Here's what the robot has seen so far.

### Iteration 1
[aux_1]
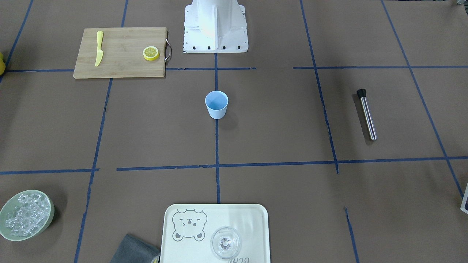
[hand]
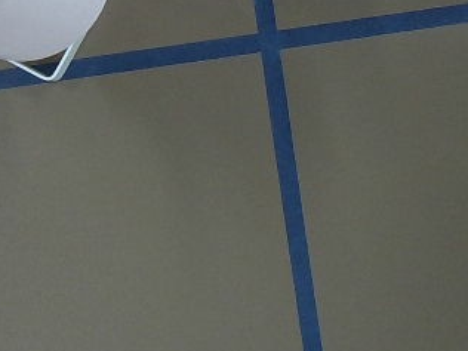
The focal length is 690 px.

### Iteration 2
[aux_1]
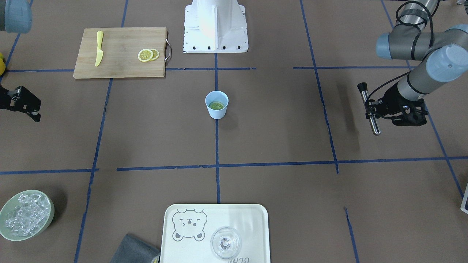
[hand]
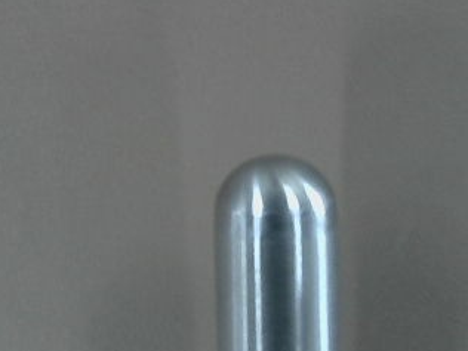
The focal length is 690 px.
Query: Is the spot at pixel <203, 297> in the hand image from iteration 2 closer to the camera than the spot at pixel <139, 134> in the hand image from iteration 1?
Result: Yes

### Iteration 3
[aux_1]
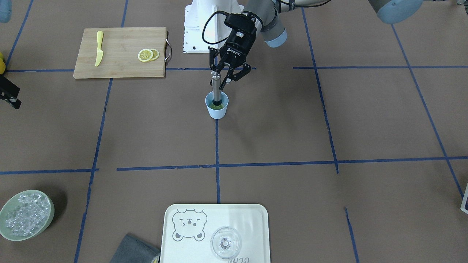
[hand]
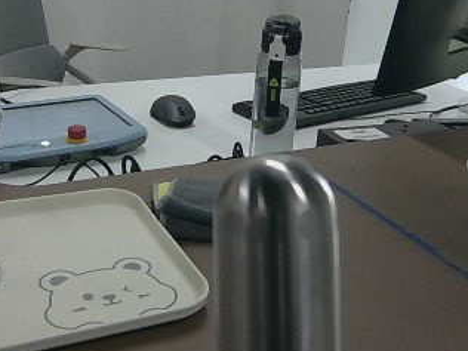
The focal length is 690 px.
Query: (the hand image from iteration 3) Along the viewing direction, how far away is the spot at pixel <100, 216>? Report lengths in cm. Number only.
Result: 67
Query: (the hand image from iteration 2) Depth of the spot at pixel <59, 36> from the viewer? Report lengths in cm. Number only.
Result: 18
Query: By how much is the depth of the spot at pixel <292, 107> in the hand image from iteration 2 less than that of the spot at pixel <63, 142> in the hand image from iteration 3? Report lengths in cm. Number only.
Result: 87
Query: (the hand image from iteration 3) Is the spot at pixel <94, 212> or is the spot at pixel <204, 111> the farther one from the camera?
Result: spot at pixel <204, 111>
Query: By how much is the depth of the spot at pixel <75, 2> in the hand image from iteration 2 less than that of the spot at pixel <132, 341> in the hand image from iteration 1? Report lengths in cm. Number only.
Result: 19
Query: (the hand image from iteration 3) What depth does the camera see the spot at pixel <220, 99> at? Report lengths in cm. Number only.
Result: 141
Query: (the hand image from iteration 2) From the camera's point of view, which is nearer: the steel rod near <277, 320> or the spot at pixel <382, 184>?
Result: steel rod near <277, 320>
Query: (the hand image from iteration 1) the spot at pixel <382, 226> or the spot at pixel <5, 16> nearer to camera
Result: spot at pixel <5, 16>
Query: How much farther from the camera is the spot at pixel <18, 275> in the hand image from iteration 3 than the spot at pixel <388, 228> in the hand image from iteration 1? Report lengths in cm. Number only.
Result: 20
